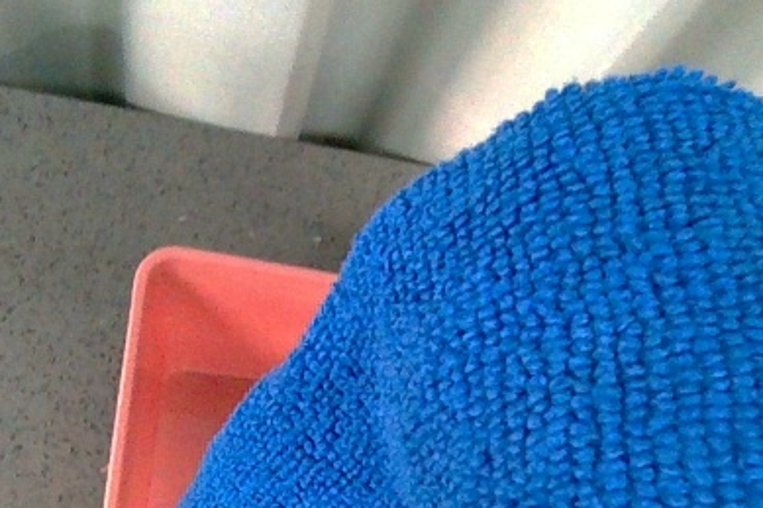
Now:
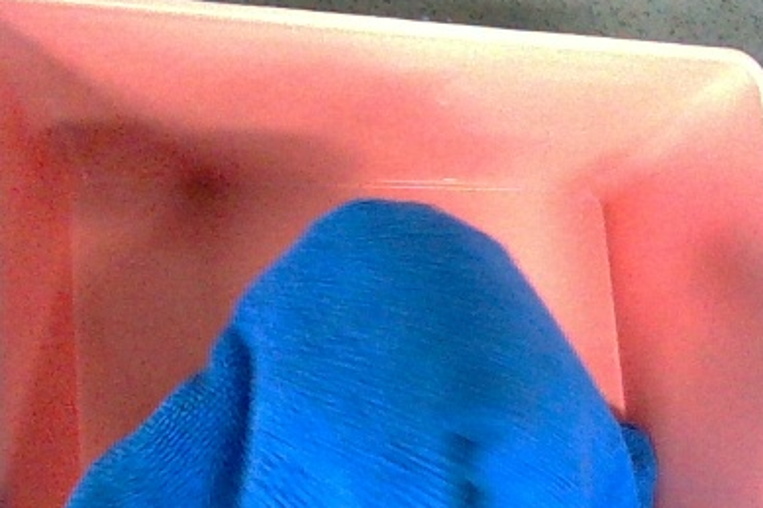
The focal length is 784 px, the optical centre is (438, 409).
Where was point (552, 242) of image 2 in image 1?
hidden
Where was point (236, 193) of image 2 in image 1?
hidden
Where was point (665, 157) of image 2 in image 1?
hidden
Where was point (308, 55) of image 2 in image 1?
hidden
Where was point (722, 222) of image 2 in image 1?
hidden
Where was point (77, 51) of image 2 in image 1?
[215, 291]
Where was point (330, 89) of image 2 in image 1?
hidden
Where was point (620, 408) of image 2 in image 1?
out of view
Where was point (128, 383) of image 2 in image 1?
out of view
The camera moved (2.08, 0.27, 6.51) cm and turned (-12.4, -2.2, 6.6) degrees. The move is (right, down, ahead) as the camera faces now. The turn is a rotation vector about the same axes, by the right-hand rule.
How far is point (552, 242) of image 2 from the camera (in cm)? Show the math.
Same point in image 1: hidden, so can't triangulate
Estimated depth ≈ 35.3 cm
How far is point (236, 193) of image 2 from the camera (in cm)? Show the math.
Same point in image 1: hidden, so can't triangulate
Estimated depth ≈ 31.2 cm
